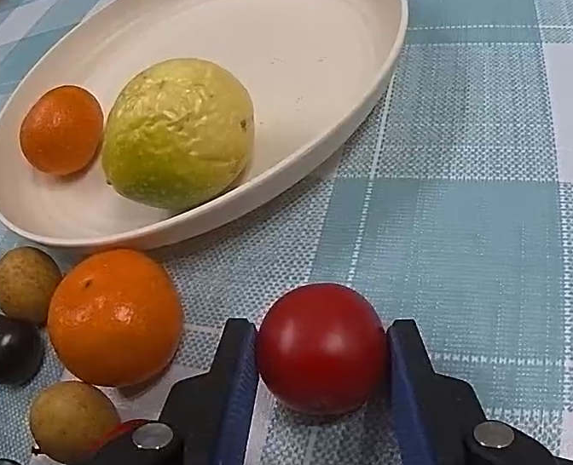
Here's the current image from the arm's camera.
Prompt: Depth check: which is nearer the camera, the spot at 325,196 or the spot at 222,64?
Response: spot at 325,196

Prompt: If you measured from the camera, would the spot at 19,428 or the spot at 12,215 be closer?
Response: spot at 19,428

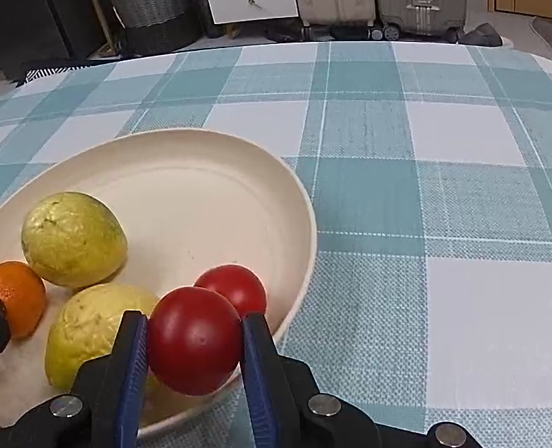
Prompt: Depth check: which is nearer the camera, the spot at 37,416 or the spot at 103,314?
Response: spot at 37,416

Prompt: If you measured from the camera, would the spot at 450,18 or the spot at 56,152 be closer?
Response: spot at 56,152

